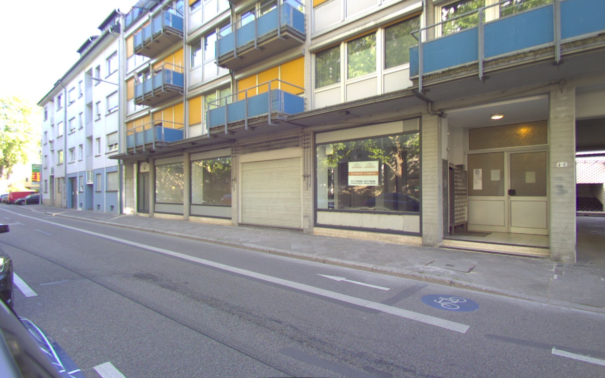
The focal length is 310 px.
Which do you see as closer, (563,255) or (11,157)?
(563,255)

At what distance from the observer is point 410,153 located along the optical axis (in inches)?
624

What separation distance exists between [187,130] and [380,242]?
37.4 feet

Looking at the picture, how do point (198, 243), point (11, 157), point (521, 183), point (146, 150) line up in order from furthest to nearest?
point (11, 157), point (146, 150), point (198, 243), point (521, 183)

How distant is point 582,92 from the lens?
6379 mm

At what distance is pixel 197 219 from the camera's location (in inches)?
598

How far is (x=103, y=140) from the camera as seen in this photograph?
23922 mm

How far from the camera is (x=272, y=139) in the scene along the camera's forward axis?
1175 cm

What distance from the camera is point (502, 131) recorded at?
29.5ft

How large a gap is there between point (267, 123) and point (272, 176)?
2345 mm

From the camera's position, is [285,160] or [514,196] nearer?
[514,196]

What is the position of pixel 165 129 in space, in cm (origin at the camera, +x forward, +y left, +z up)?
(1516, 637, 274)

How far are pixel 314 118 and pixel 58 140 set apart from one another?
35.9 m

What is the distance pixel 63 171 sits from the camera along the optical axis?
106ft

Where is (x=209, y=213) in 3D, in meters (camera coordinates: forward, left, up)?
(14.57, 4.12, -1.15)

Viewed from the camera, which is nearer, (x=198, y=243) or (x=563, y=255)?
(x=563, y=255)

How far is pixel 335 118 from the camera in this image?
31.0ft

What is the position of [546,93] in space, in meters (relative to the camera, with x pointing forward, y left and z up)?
(6.60, -5.22, 1.92)

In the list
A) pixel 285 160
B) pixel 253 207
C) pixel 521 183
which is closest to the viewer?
pixel 521 183

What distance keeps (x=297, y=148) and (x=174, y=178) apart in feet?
37.4

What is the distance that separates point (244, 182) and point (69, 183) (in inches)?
1085

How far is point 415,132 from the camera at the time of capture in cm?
827

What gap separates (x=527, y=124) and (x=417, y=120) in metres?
3.18
